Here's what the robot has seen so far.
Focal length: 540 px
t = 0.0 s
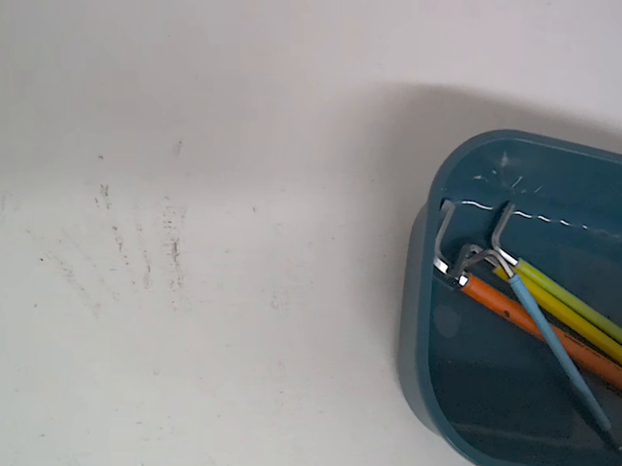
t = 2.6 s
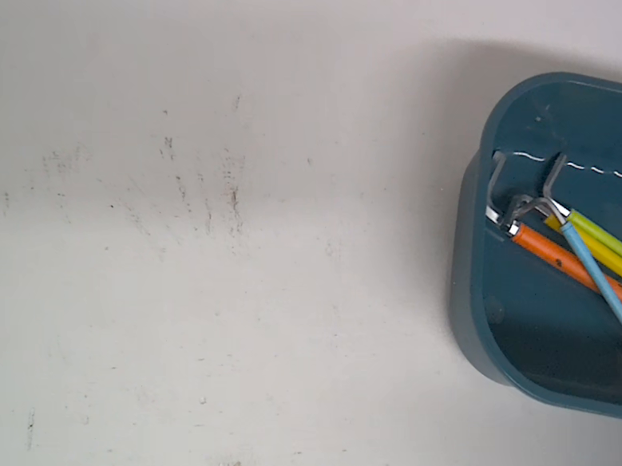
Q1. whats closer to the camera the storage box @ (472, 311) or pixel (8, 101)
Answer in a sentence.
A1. Comparing how far the storage box @ (472, 311) and pixel (8, 101) are from the camera, the nearer is the storage box @ (472, 311).

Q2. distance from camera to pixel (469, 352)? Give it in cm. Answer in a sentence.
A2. The camera is separated from pixel (469, 352) by 29.1 centimetres.

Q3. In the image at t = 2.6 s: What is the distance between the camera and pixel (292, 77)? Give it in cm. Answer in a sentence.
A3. Seen from the camera, pixel (292, 77) lies at a depth of 34.8 centimetres.

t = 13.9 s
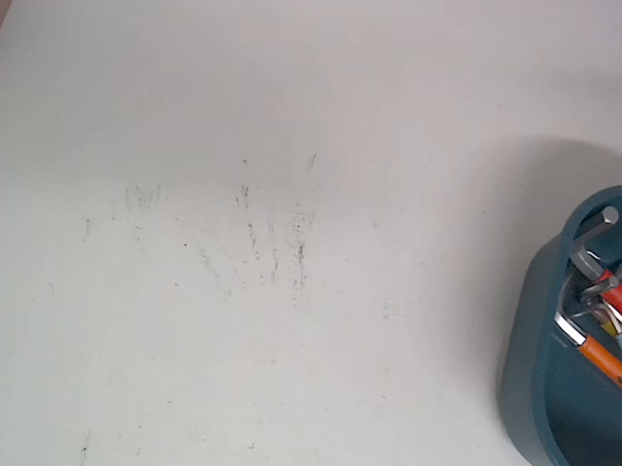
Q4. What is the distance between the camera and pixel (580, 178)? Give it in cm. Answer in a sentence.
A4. The camera sees pixel (580, 178) at a depth of 37.3 centimetres.

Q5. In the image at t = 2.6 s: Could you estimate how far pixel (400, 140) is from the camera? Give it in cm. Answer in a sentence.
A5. The z-distance from the camera to pixel (400, 140) is 34.4 centimetres.

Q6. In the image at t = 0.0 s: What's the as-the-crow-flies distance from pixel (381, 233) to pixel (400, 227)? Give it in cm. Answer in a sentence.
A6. A string stretched from pixel (381, 233) to pixel (400, 227) would measure 1.4 centimetres.

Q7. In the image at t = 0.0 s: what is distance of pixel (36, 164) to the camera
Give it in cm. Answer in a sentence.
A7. In camera coordinates, pixel (36, 164) has a depth of 30.7 centimetres.

